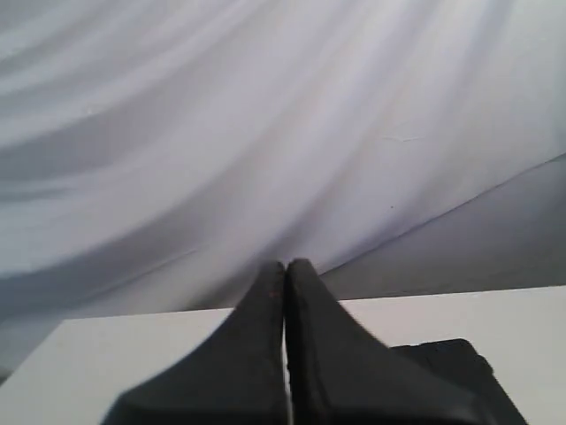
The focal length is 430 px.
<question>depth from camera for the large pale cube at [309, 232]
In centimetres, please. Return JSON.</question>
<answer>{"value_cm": null}</answer>
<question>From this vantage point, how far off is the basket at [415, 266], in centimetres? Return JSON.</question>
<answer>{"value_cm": null}</answer>
